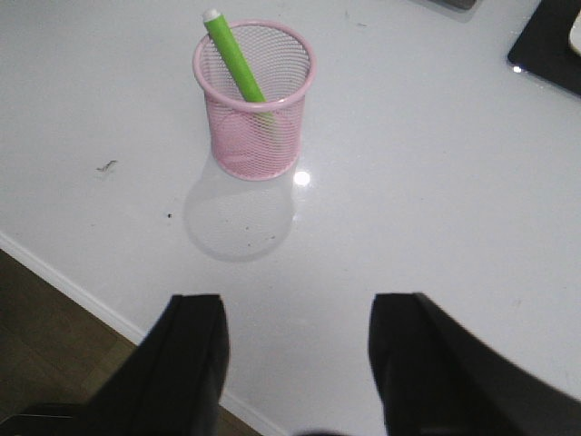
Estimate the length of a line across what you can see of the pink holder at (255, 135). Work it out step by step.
Physical size: about 12.6 cm
Edges: (244, 21), (280, 175)
Apparent size = sqrt((280 - 244)^2 + (175 - 21)^2) = 158 px
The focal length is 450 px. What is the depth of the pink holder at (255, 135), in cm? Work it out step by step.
Distance = focal length * physical size / apparent size = 450 * 12.6 / 158 = 35.9 cm
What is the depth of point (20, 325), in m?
1.006
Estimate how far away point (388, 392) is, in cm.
9.6
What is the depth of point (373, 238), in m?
0.372
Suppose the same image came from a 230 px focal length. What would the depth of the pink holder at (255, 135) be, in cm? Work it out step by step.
Distance = focal length * physical size / apparent size = 230 * 12.6 / 158 = 18.3 cm
